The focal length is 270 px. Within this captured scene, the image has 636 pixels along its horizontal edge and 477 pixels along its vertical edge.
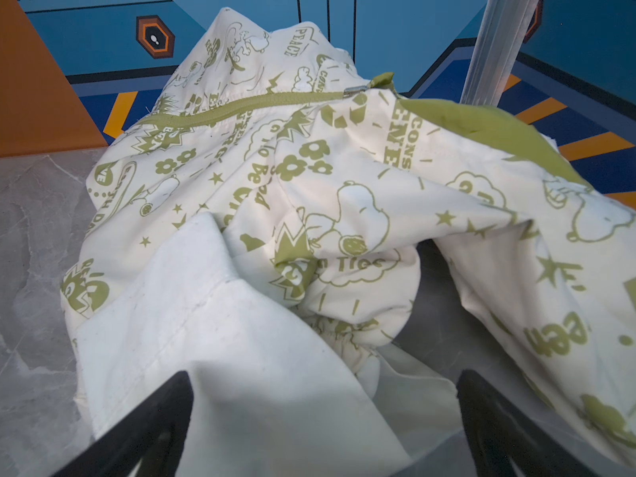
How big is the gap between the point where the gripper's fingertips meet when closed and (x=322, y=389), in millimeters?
5

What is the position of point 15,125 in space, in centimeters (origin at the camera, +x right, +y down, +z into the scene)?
(-44.6, -15.7, 40.0)

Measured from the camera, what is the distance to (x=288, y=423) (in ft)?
0.321

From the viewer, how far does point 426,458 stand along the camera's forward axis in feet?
0.467

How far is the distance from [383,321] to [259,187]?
9.0cm

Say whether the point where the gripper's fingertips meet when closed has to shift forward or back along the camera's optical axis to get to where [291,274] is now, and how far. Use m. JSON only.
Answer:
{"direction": "forward", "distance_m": 0.030}

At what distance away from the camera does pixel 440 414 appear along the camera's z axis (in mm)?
141

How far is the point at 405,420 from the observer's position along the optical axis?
143mm

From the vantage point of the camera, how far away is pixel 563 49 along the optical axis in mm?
287

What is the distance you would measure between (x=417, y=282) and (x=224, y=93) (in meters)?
0.227

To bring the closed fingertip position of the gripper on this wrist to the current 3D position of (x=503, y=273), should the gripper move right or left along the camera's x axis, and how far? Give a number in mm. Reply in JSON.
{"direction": "right", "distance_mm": 72}

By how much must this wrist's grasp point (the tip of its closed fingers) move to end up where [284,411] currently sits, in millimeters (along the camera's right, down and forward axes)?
(-13, 10, 3)

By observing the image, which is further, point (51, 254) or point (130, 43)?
point (130, 43)

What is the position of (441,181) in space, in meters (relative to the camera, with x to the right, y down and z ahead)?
(0.069, -0.030, 0.147)

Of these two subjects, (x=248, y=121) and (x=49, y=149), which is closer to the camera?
(x=248, y=121)

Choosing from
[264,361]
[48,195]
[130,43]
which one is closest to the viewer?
[264,361]

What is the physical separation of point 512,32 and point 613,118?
0.569 feet

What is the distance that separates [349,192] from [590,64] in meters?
0.336

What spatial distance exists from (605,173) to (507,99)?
0.171m

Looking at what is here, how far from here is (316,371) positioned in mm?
100

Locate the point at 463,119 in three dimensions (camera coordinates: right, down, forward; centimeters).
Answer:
(9.8, -7.6, 17.6)

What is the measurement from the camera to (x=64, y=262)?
0.251 meters

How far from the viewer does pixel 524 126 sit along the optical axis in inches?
6.42

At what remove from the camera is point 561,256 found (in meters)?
0.124

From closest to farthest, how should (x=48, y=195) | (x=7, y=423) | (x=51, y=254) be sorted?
(x=7, y=423), (x=51, y=254), (x=48, y=195)

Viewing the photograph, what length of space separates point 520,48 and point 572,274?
1.210 feet

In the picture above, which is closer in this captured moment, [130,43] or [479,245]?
[479,245]
